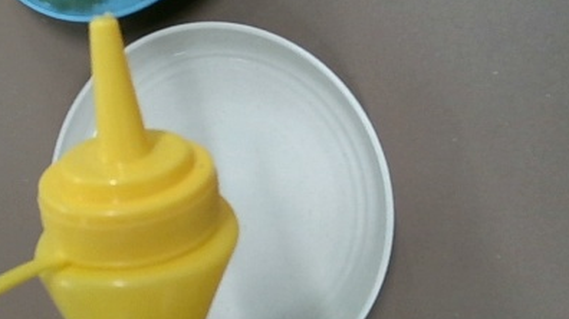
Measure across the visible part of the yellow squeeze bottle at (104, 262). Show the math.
Physical size: about 3.6 cm
Endpoints: (37, 245), (214, 290)
Size in the image = sqrt((214 - 37)^2 + (290 - 245)^2) = 183 px
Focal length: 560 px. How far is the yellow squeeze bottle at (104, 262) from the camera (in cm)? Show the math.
Distance = focal length * physical size / size in the image = 560 * 3.6 / 183 = 11.0 cm
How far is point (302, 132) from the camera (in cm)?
29.8
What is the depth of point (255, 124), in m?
0.310
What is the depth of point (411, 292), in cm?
28.4
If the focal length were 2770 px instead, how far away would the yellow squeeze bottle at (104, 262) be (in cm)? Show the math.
Distance = focal length * physical size / size in the image = 2770 * 3.6 / 183 = 54.5 cm
